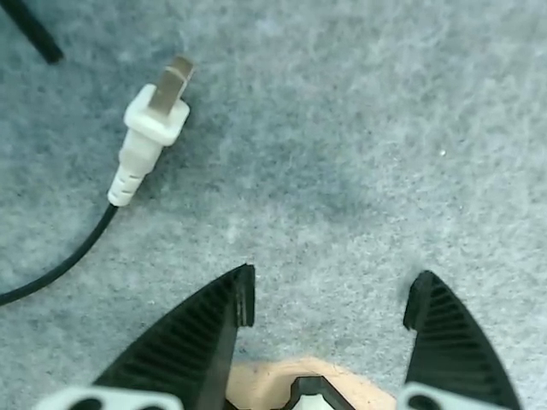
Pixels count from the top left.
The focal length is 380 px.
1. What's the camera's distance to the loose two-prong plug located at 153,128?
roughly 103 millimeters
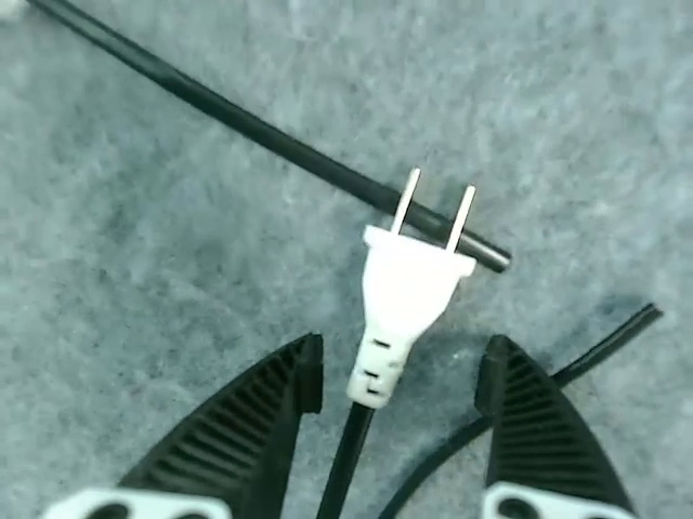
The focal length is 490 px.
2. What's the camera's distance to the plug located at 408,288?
roughly 121 millimeters
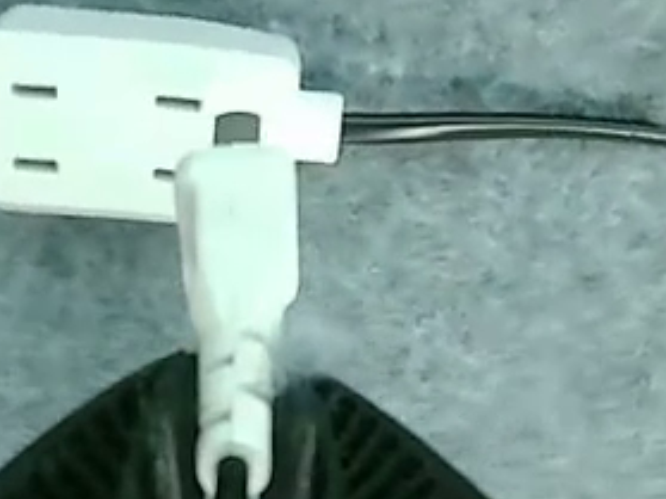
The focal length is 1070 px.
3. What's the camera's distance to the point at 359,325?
roughly 199 millimeters
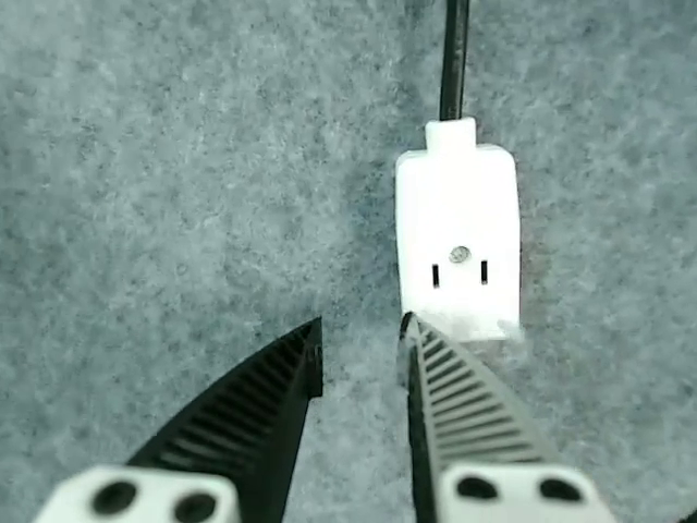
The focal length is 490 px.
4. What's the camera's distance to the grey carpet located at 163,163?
roughly 138 millimeters
